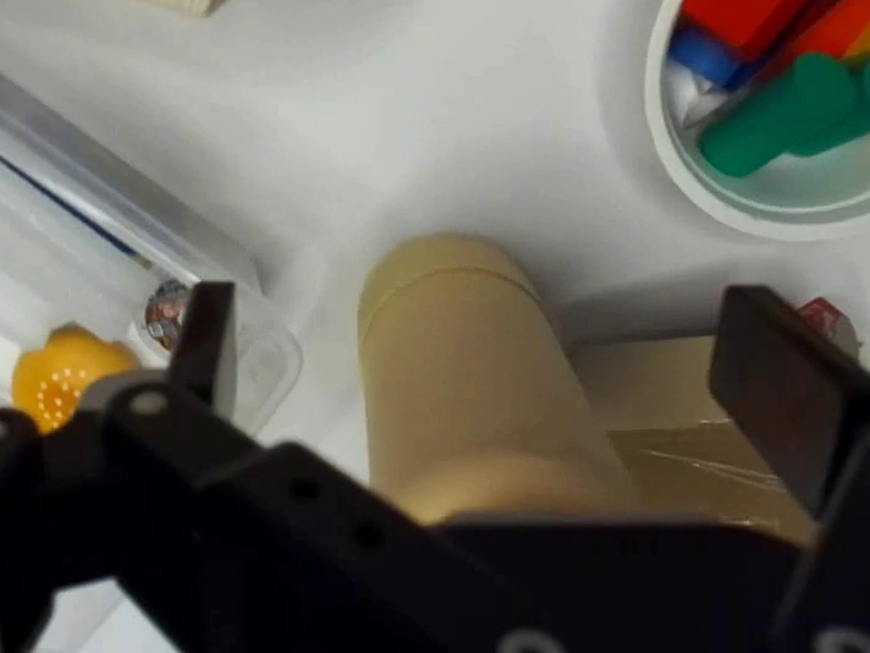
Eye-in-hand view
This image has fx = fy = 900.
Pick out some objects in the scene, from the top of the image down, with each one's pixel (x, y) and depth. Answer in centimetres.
- green cylinder block: [818, 92], 36.5 cm
- orange toy: [49, 383], 46.4 cm
- beige cylinder: [474, 402], 31.1 cm
- cardboard box: [683, 454], 42.8 cm

